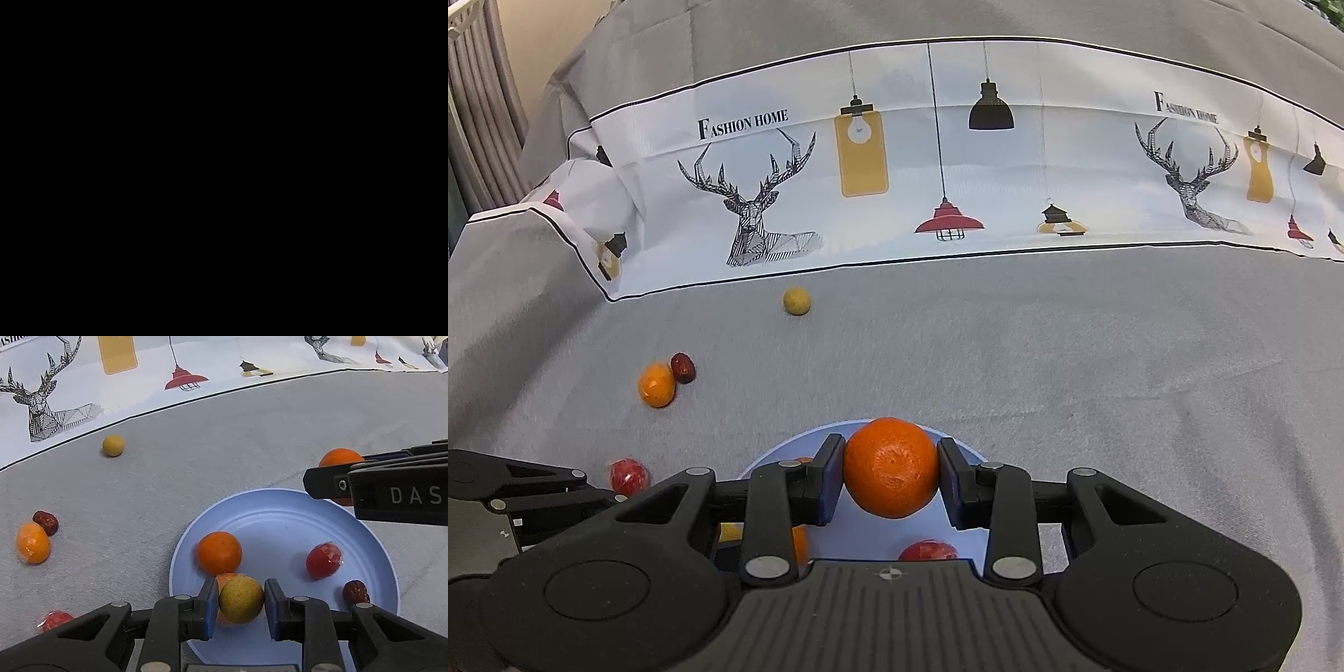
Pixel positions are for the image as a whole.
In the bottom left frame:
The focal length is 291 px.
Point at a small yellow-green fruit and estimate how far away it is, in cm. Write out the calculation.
Location: (241, 598)
Endpoints: (236, 623), (246, 575)
Apparent size = √((246 − 236)² + (623 − 575)²) = 49 px
True size ≈ 2.4 cm
Distance = focal length × true size / apparent size = 291 × 2.4 / 49 = 14.3 cm
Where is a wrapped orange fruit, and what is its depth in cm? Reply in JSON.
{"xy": [32, 543], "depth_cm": 21.4}
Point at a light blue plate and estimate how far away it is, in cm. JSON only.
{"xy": [283, 513], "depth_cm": 29.0}
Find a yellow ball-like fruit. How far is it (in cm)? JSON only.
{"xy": [113, 445], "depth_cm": 32.0}
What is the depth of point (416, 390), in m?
0.600
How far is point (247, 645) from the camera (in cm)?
21.0
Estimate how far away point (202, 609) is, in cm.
10.4
